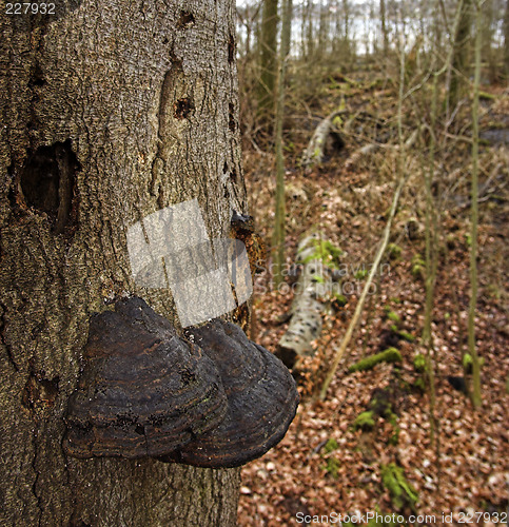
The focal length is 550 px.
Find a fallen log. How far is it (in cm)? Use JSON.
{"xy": [310, 297], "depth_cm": 421.1}
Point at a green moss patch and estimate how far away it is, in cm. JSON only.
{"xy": [376, 359], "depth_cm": 386.5}
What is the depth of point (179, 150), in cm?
137.1
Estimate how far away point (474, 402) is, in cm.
367.6
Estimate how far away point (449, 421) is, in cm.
354.9
